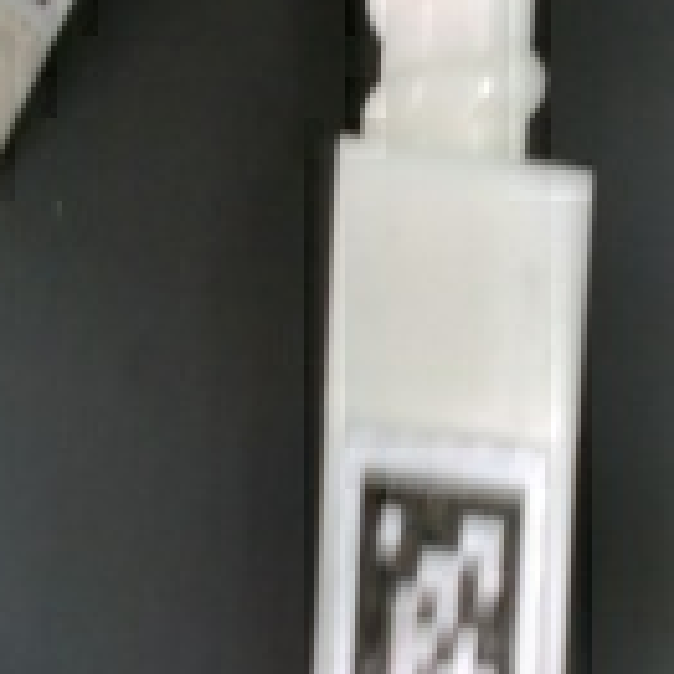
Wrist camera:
Is the white leg located at (455, 357) nearer the camera than the spot at pixel (331, 151), or is it the reverse? Answer: The white leg located at (455, 357) is closest.
Find the depth of the black-and-white tag located at (439, 614). Measure in centimeters. Answer: Estimated at 9.5 centimeters.
How far is the spot at pixel (218, 100) from me, looking through this camera, in centimeters? Answer: That's 12.3 centimeters.
From the camera's point of view, is the spot at pixel (43, 625) more than 5 centimeters away? Answer: Yes.
distance from the spot at pixel (650, 373) to the white leg located at (455, 357), in centimeters? Answer: About 4.7 centimeters, straight-line.
From the camera, how far is the spot at pixel (650, 373), in centimeters? Answer: Close to 12.5 centimeters.
Can you tell how far the spot at pixel (357, 630) is from the camera, in centimeters? Answer: Around 9.5 centimeters.
